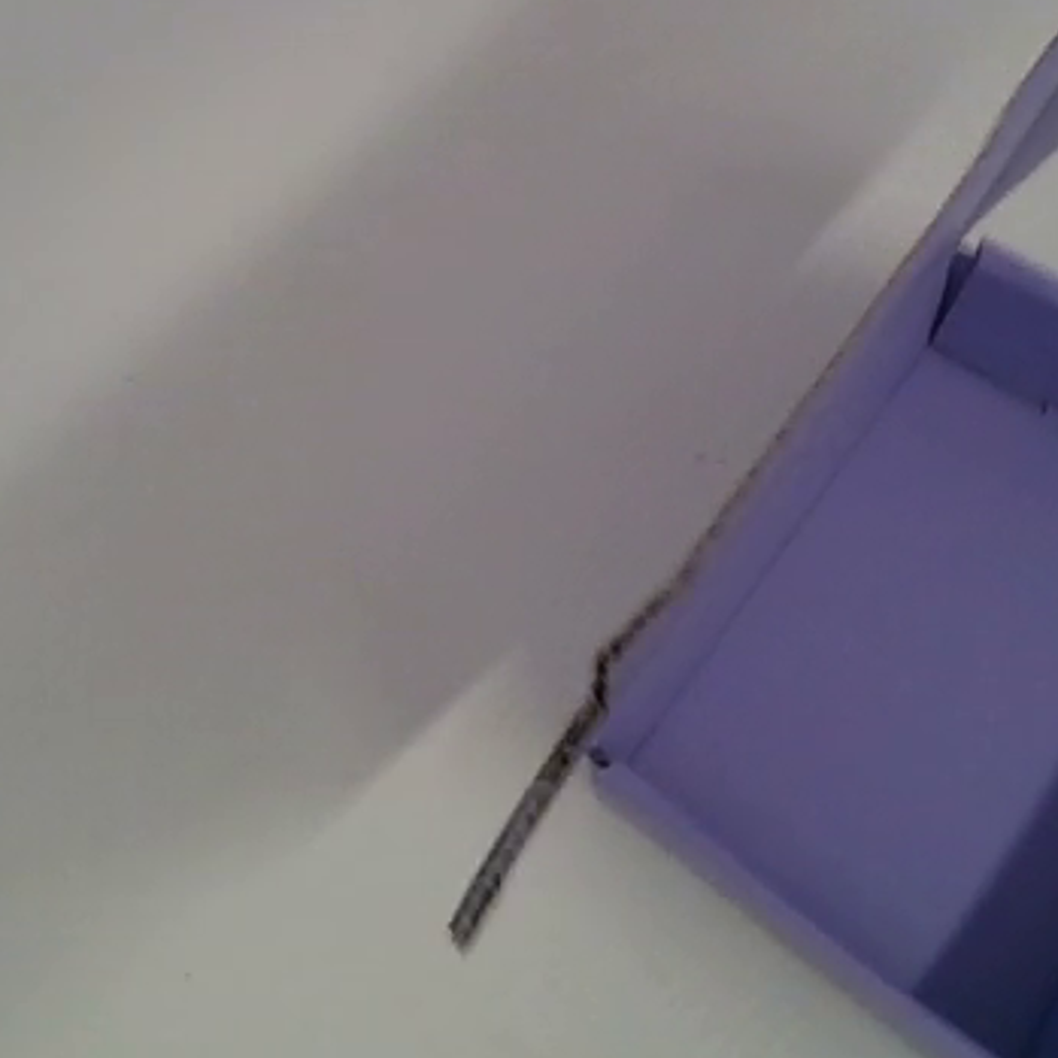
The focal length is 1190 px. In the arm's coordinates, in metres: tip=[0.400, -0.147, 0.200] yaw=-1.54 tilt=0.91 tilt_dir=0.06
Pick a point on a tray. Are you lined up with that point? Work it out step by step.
Tray: pixel (977, 683)
Where the gripper would land if it went straight down: (574, 891)
Error right in the picture ≈ 0.093 m
Error up in the picture ≈ 0.044 m
Picture right, in the arm's axes = (cos(yaw), sin(yaw)) = (cos(-1.54), sin(-1.54)) = (0.031, -1.000)
Picture up, in the arm's axes = (-sin(yaw), cos(yaw)) = (1.000, 0.031)
Move = error right * picture right + error up * picture up = 0.093 * (0.031, -1.000) + 0.044 * (1.000, 0.031) = (0.047, -0.092) m
Goal = tip + move = (0.400, -0.147) + (0.047, -0.092) = (0.447, -0.239) m
Length of the move = sqrt(0.047^2 + (-0.092)^2) = 0.103 m
Lined up (within 0.02 m)? 0.103 >= 0.02, so no
